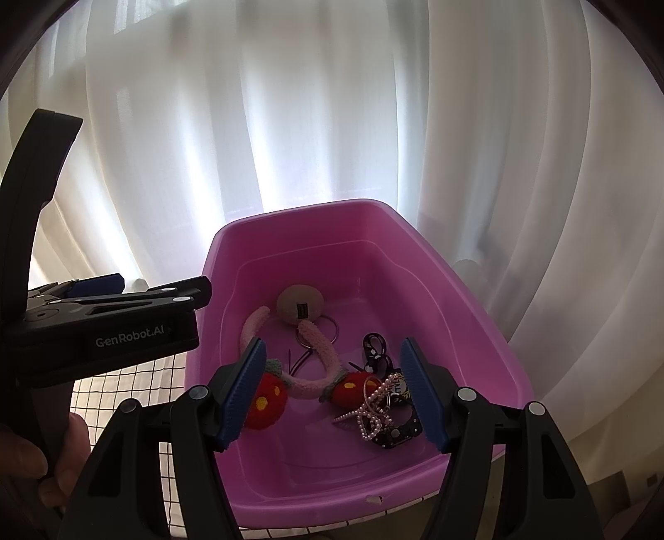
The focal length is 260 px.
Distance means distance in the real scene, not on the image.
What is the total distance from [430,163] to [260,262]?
29.4cm

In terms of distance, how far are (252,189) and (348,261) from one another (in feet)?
0.633

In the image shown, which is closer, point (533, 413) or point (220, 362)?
point (533, 413)

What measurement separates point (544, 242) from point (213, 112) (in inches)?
17.73

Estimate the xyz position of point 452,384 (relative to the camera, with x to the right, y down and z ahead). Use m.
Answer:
(0.044, 0.038, 0.083)

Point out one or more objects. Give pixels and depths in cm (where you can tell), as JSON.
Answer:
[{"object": "beige pouch", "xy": [299, 305], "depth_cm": 40.7}, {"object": "pink plastic bin", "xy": [443, 305], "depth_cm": 25.5}, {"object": "pearl string", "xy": [372, 409]}, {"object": "fuzzy pink headband", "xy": [320, 353], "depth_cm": 38.3}]

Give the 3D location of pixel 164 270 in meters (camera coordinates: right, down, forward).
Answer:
(-0.247, -0.018, 0.317)

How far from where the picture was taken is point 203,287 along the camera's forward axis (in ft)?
0.459

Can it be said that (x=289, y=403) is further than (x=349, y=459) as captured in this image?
Yes

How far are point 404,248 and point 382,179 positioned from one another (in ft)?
0.405

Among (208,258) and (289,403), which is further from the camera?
(289,403)

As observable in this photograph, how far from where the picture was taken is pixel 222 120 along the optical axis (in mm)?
258

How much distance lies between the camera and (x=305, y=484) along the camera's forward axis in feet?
0.802

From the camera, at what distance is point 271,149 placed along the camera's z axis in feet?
1.066

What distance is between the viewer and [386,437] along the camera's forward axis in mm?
252

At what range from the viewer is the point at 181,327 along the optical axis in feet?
0.296

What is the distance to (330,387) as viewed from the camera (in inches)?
11.72

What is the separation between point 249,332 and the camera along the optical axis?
1.021 ft
